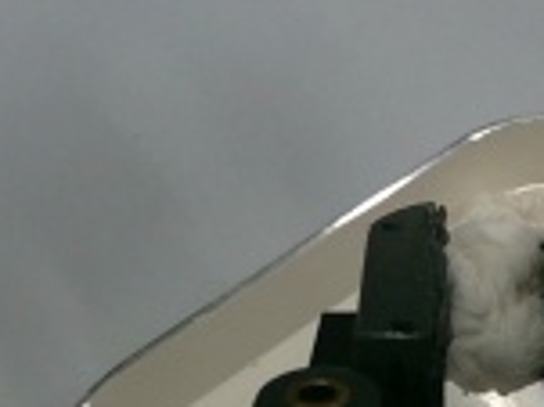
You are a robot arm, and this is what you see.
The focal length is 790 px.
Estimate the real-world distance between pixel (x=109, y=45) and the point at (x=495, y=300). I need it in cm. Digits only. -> 22
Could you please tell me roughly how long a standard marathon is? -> About 42.2 kilometres
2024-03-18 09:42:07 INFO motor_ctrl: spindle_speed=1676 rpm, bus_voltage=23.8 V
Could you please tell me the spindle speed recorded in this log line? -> The recorded spindle speed is 1676 rpm.
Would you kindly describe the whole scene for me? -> A black gripper part reaches in from the bottom of the view, next to a soft, fluffy white object at the right. Around them is a pale, cream-coloured tray or container with a shiny rim. A plain grey surface fills the upper left.
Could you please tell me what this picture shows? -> It shows a black gripper part against a fluffy white object, inside what looks like a pale tray or container on a grey surface.
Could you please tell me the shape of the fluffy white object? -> Rounded and irregular
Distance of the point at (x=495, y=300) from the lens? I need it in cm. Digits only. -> 9
